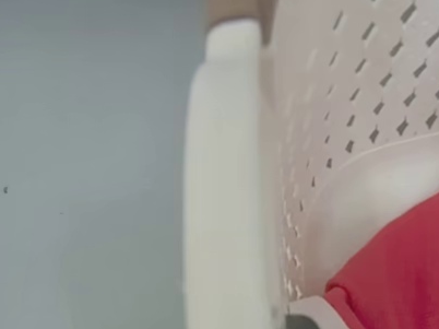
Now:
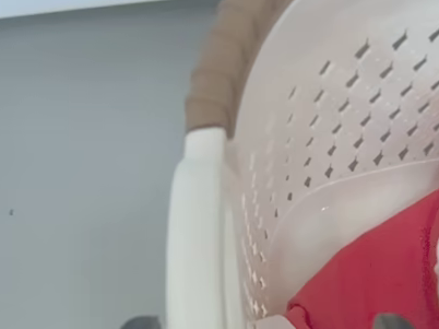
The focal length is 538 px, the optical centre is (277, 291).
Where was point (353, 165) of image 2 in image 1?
[402, 127]
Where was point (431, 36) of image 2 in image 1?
out of view
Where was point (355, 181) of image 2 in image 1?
[403, 148]
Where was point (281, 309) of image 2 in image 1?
[318, 290]
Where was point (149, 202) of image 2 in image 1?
[168, 170]
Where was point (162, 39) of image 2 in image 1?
out of view
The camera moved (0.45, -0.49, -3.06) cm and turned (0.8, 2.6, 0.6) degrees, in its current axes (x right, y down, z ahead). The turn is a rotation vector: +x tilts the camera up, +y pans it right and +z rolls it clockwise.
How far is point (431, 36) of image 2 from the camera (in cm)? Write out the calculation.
Same point in image 1: out of view, so can't triangulate
Estimated depth ≈ 17.6 cm
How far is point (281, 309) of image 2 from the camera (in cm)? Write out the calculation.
Same point in image 1: (318, 290)
Lens distortion: small
With the camera's turn undone = (318, 290) rotated by (-0.8, -2.6, -0.6) degrees = (294, 297)
Disparity in x = 294 − 281 = 13 px
Pixels from centre = 294 − 277 = 17 px
Depth = (focal length × move right − pixels from centre × move ahead) / disparity = (538 × 0.45 − 17 × (-3.06)) / 13 = (242.1 − (-52.02)) / 13 = 294.12 / 13 = 22.6 cm
